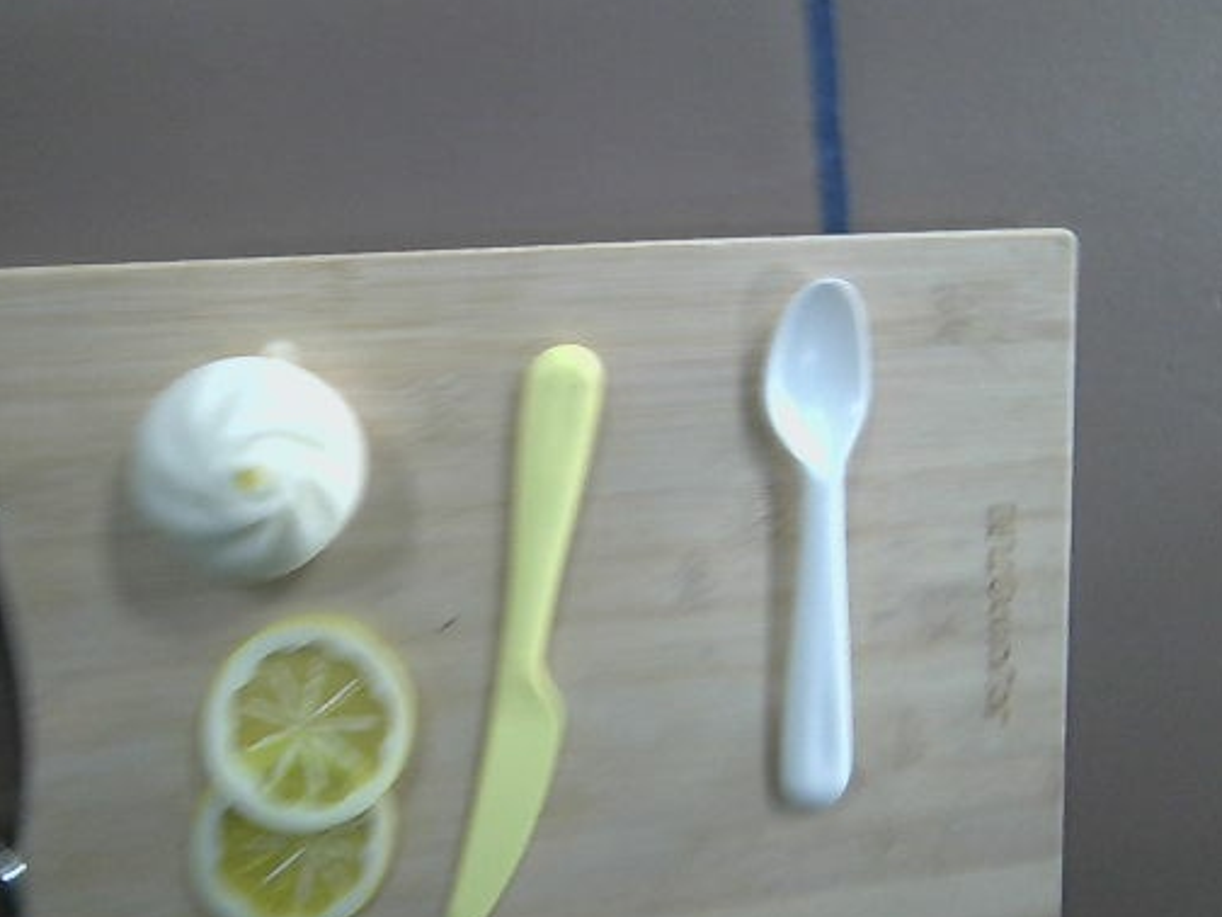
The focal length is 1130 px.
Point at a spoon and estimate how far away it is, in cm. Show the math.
Pixel: (818, 360)
Edges: (817, 282), (817, 806)
Size in pixels = 806 - 282 = 524 px
Physical size ≈ 14.6 cm
Distance = focal length · physical size / size in pixels = 1130 · 14.6 / 524 = 31.5 cm
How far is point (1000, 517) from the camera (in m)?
0.326
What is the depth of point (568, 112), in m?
0.303
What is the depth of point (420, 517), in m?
0.296
